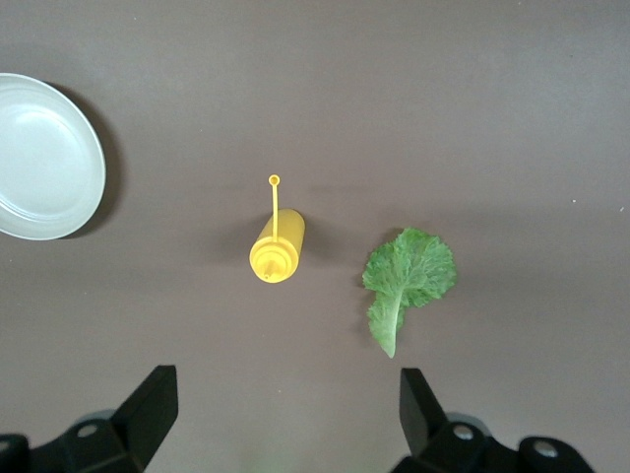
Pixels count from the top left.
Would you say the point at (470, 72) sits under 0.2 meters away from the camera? no
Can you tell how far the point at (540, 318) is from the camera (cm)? 53.8
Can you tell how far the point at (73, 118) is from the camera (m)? 0.458
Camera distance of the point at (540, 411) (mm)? 580
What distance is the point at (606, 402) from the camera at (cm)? 57.5
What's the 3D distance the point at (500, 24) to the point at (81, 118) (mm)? 507
